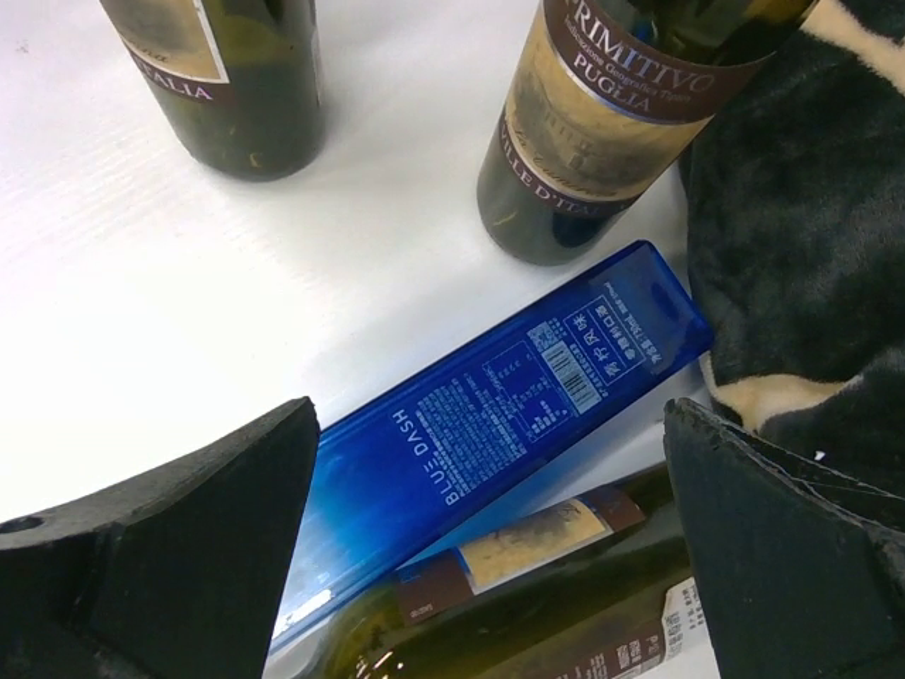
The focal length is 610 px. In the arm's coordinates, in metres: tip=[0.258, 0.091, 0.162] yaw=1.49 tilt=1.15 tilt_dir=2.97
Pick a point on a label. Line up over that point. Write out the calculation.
Label: pixel (470, 569)
Spot straight below the gripper: (440, 444)
Error right in the image ≈ 0.012 m
Error up in the image ≈ -0.047 m
Image right, in the arm's axes = (cos(yaw), sin(yaw)) = (cos(1.49), sin(1.49)) = (0.081, 0.997)
Image up, in the arm's axes = (-sin(yaw), cos(yaw)) = (-0.997, 0.081)
Move = error right × image right + error up × image up = 0.012 × (0.081, 0.997) + (-0.047) × (-0.997, 0.081) = (0.048, 0.008) m
Goal = tip + move = (0.258, 0.091) + (0.048, 0.008) = (0.306, 0.099) m
Distance to move = √(0.048² + 0.008²) = 0.049 m
Lined up before moving (within 0.02 m)? 0.049 ≥ 0.02, so no
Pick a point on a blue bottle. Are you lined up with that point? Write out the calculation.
Blue bottle: pixel (474, 423)
Spot straight below the gripper: (440, 444)
Error right in the image ≈ 0.012 m
Error up in the image ≈ 0.008 m
Image right, in the arm's axes = (cos(yaw), sin(yaw)) = (cos(1.49), sin(1.49)) = (0.081, 0.997)
Image up, in the arm's axes = (-sin(yaw), cos(yaw)) = (-0.997, 0.081)
Move = error right × image right + error up × image up = 0.012 × (0.081, 0.997) + 0.008 × (-0.997, 0.081) = (-0.007, 0.013) m
Goal = tip + move = (0.258, 0.091) + (-0.007, 0.013) = (0.251, 0.104) m
Distance to move = √((-0.007)² + 0.013²) = 0.015 m
Lined up (within 0.02 m)? 0.015 < 0.02, so yes
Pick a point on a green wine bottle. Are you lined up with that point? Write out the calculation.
Green wine bottle: pixel (632, 64)
Spot straight below the gripper: (440, 444)
Error right in the image ≈ 0.039 m
Error up in the image ≈ 0.097 m
Image right, in the arm's axes = (cos(yaw), sin(yaw)) = (cos(1.49), sin(1.49)) = (0.081, 0.997)
Image up, in the arm's axes = (-sin(yaw), cos(yaw)) = (-0.997, 0.081)
Move = error right × image right + error up × image up = 0.039 × (0.081, 0.997) + 0.097 × (-0.997, 0.081) = (-0.094, 0.047) m
Goal = tip + move = (0.258, 0.091) + (-0.094, 0.047) = (0.164, 0.138) m
Distance to move = √((-0.094)² + 0.047²) = 0.105 m
Lined up (within 0.02 m)? 0.105 ≥ 0.02, so no
